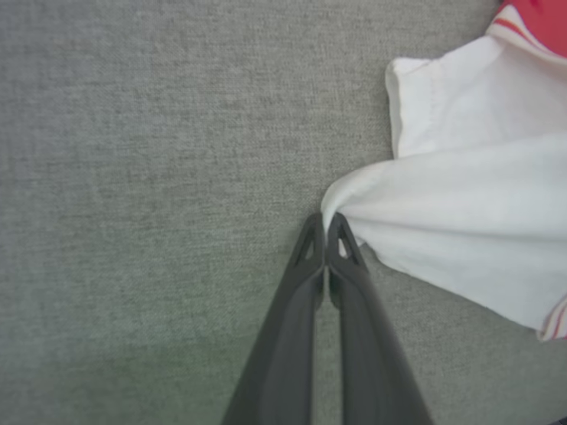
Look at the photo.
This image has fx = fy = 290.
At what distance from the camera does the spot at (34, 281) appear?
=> That's 0.096 m.
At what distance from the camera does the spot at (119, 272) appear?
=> That's 0.099 m.
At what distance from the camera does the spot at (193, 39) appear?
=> That's 0.098 m.
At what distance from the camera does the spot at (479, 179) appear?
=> That's 0.100 m.
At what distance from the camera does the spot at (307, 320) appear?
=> That's 0.068 m.
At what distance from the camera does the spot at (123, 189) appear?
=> That's 0.098 m.
